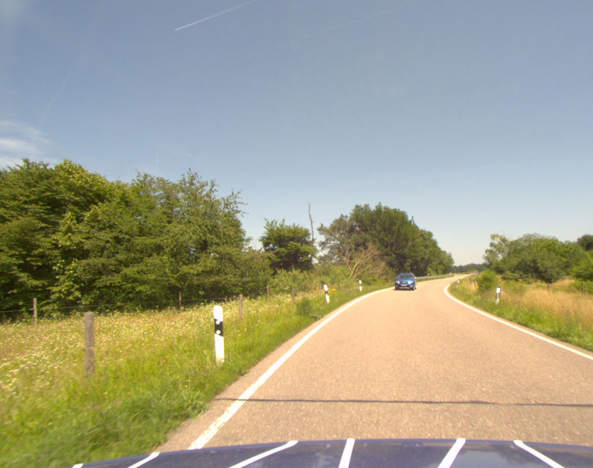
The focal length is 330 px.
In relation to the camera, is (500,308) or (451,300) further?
(451,300)

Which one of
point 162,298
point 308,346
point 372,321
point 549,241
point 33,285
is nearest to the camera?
point 308,346

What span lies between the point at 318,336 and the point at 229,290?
59.9ft

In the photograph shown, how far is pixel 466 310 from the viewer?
11829 mm

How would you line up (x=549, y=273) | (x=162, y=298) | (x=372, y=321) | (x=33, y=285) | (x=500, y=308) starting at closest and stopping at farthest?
(x=372, y=321) → (x=500, y=308) → (x=33, y=285) → (x=162, y=298) → (x=549, y=273)

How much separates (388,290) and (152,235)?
16.7m

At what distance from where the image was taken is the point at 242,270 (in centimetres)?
2608

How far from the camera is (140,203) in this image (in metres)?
24.3

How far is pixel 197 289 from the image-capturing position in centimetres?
2563

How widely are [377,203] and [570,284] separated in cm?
2889

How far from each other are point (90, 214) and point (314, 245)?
18.5m

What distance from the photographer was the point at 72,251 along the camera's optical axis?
73.0ft

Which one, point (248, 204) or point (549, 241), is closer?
point (248, 204)

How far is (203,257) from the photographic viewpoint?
85.2 ft

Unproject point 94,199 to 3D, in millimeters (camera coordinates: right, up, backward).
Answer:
(-12257, 1957, -23471)

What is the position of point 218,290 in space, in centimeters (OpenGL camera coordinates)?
(-553, -428, -2534)

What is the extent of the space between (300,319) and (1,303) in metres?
18.6

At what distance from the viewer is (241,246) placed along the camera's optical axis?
1093 inches

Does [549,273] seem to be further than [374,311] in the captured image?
Yes

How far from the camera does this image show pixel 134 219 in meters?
23.5

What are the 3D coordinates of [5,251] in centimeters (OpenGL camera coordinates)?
(-1668, -126, -2252)

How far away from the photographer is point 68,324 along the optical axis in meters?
17.6

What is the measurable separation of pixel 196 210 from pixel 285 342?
20008 millimetres
